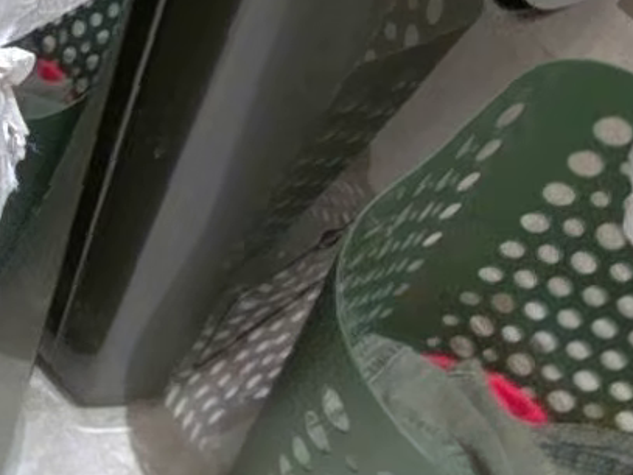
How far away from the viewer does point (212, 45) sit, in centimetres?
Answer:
33.7 cm
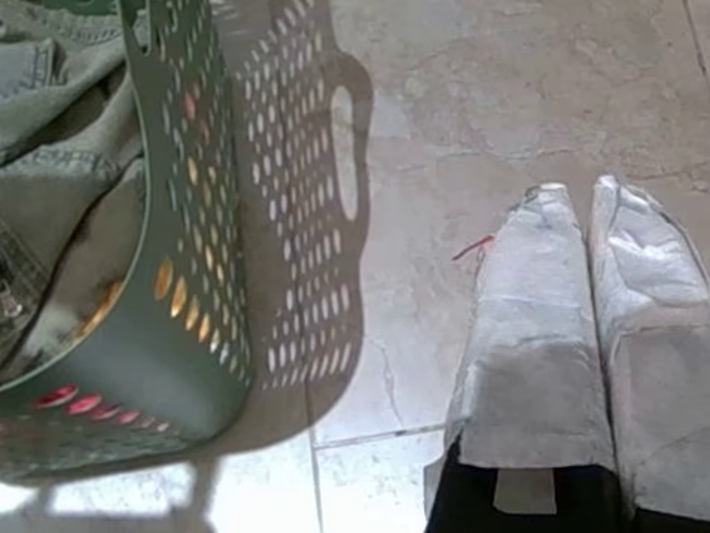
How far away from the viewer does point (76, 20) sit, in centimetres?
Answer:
72.0 cm
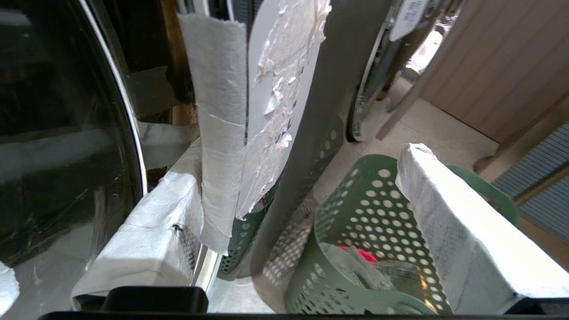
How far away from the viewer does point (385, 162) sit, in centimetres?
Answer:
49.8 cm
